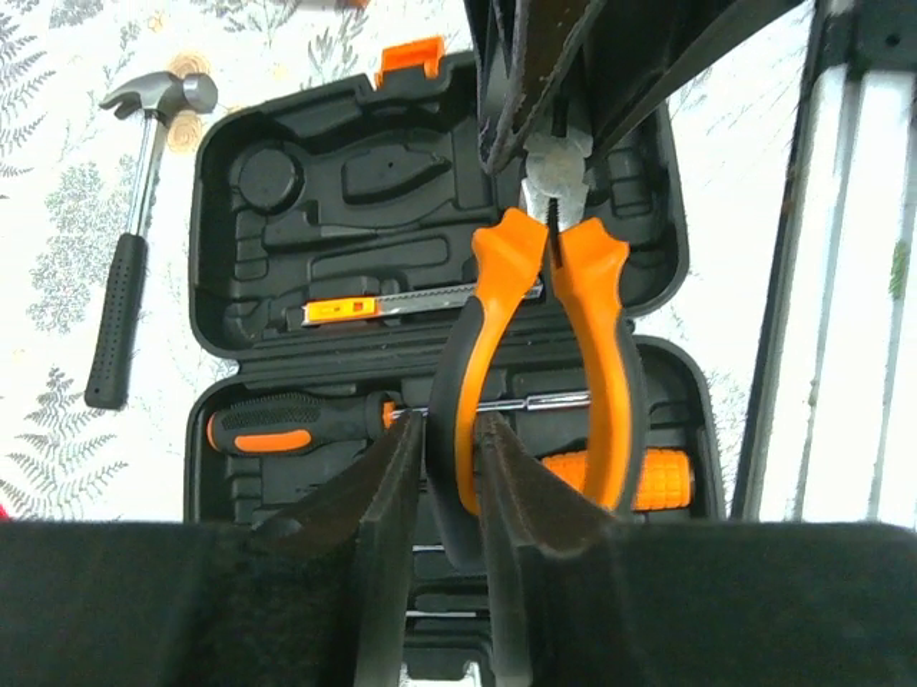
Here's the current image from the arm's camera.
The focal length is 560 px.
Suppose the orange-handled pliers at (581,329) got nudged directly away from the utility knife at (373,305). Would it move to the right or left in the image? Right.
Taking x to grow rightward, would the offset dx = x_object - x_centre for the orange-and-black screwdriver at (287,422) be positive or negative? Negative.
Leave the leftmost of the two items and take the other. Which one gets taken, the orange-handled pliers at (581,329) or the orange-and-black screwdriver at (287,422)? The orange-handled pliers.
